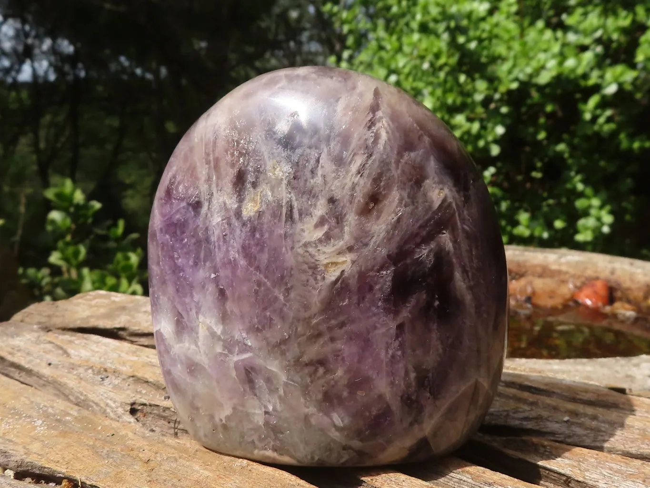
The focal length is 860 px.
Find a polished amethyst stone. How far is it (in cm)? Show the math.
Pixel: (327, 275)
Endpoints: (279, 73), (370, 464)
Size in pixels = √((370 − 279)² + (464 − 73)²) = 401 px
True size ≈ 12.3 cm
Depth = focal length × true size / size in pixels = 860 × 12.3 / 401 = 26.4 cm
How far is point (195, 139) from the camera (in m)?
0.275
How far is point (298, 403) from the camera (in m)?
0.264
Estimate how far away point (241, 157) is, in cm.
26.6
